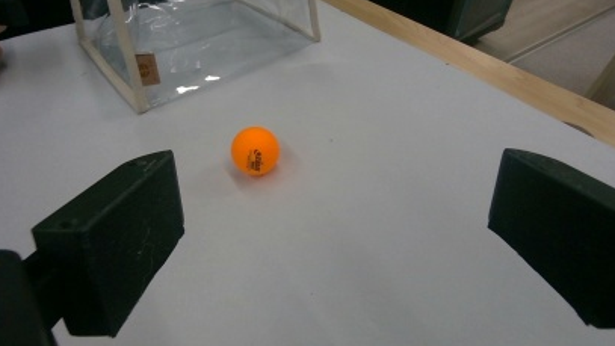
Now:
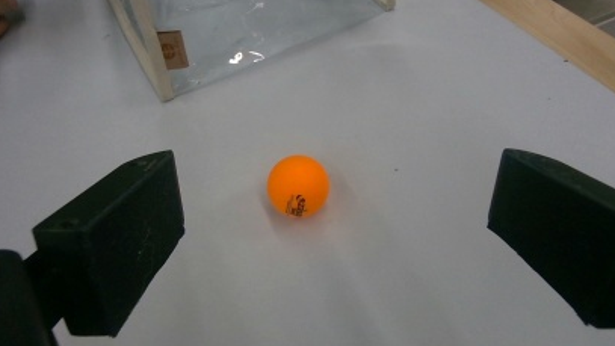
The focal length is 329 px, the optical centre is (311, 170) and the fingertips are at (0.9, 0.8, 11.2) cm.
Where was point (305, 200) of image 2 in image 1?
[261, 153]
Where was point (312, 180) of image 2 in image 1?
[265, 140]
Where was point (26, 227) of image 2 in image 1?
[24, 228]
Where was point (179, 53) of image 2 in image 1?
[152, 72]
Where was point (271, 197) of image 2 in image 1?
[234, 158]
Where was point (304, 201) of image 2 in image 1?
[260, 155]
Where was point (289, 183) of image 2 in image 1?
[248, 143]
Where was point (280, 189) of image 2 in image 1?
[241, 148]
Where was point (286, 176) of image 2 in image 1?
[245, 138]
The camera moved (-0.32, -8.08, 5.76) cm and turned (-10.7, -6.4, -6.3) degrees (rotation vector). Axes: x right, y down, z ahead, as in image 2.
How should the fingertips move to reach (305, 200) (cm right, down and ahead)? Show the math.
In image 1: (261, 153)
Lens distortion: small
With the camera's turn undone = (261, 153) rotated by (10.7, 6.4, 6.3) degrees = (303, 87)
Parallax in y = 87 − 200 = -113 px
Pixels from centre = 87 − 170 = -83 px
Depth = (focal length × move down − pixels from centre × move ahead) / parallax = (329 × (-8.08) − (-83) × 5.76) / (-113) = (-2658.32 − (-478.08)) / (-113) = -2180.24 / (-113) = 19.3 cm
Right of the camera = (x − centre x) × depth / focal length = (305 − 311) × 19.3 / 329 = -0.4 cm
Down from the camera = (y − centre y) × depth / focal length = (200 − 170) × 19.3 / 329 = 1.8 cm
Offset = (right, down, depth) − fingertips = (-0.4, 1.8, 19.3) − (0.9, 0.8, 11.2) = (-1.3, 1.0, 8.1) cm
Between the fingers? no
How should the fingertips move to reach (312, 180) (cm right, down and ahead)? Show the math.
In image 1: (265, 140)
Lens distortion: small
With the camera's turn undone = (265, 140) rotated by (10.7, 6.4, 6.3) degrees = (308, 74)
Parallax in y = 74 − 180 = -106 px
Pixels from centre = 74 − 170 = -96 px
Depth = (focal length × move down − pixels from centre × move ahead) / parallax = (329 × (-8.08) − (-96) × 5.76) / (-106) = (-2658.32 − (-552.96)) / (-106) = -2105.36 / (-106) = 19.9 cm
Right of the camera = (x − centre x) × depth / focal length = (312 − 311) × 19.9 / 329 = 0.1 cm
Down from the camera = (y − centre y) × depth / focal length = (180 − 170) × 19.9 / 329 = 0.6 cm
Offset = (right, down, depth) − fingertips = (0.1, 0.6, 19.9) − (0.9, 0.8, 11.2) = (-0.8, -0.2, 8.7) cm
Between the fingers? no
